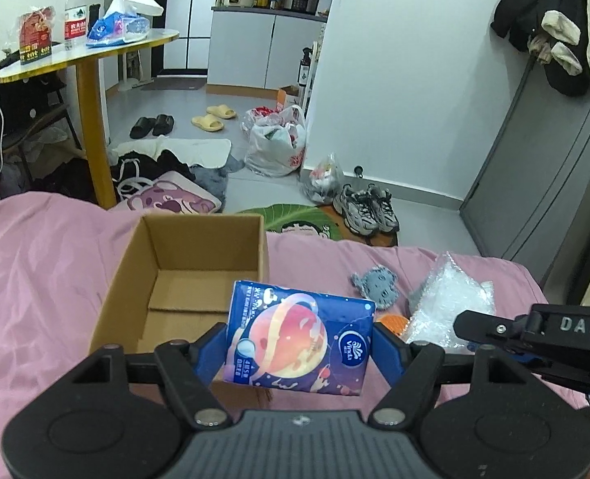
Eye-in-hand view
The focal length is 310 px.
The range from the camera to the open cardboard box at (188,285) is 376 millimetres.
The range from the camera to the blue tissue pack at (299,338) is 127 millimetres.
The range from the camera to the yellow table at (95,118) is 742 millimetres.
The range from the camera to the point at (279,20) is 1851 millimetres.
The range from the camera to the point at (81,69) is 605 millimetres.
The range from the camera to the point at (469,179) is 1418 millimetres.
